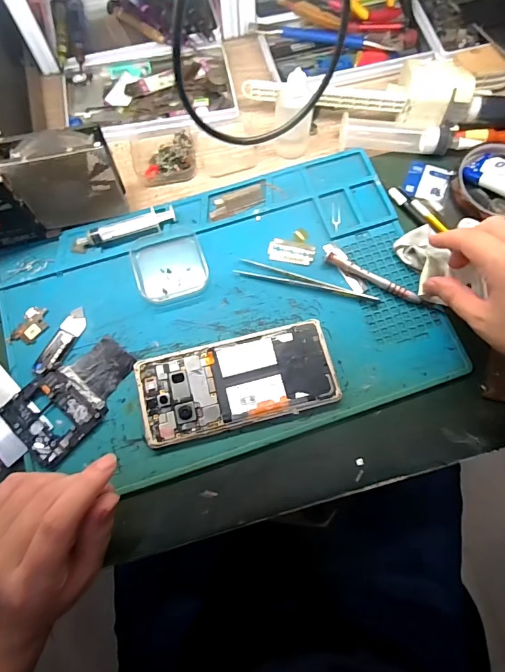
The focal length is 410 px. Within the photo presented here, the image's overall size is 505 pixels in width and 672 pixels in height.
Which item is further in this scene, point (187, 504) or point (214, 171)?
point (214, 171)

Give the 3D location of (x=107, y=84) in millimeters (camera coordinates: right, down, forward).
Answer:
(-158, -274, 460)

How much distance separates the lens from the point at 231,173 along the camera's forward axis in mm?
424

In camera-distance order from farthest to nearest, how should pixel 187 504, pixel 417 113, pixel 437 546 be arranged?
pixel 437 546 > pixel 417 113 > pixel 187 504

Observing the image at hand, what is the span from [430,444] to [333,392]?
0.089 meters

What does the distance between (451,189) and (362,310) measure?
15.9 centimetres

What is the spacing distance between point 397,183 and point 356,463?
0.902 feet

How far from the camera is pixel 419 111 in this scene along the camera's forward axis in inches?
15.99

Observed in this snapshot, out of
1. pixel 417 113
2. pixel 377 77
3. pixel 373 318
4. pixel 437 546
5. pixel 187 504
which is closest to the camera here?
pixel 187 504

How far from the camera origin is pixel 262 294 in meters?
0.376

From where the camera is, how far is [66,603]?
25.1 centimetres

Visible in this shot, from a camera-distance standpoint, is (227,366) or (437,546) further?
(437,546)

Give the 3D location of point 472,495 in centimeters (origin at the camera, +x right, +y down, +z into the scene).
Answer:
(58.5, 42.6, 106.6)

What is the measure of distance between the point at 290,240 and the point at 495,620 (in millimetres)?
1149

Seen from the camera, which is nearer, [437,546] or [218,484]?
[218,484]

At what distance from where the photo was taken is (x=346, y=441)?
1.099 ft

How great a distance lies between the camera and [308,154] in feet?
1.425

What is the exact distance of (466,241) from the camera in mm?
312

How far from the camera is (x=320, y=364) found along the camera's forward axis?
0.345m

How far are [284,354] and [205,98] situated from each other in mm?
300

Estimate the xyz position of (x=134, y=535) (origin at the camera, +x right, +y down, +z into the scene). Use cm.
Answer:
(-9.0, 15.2, 30.6)

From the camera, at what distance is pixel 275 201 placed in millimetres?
403

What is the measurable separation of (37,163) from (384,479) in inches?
14.43
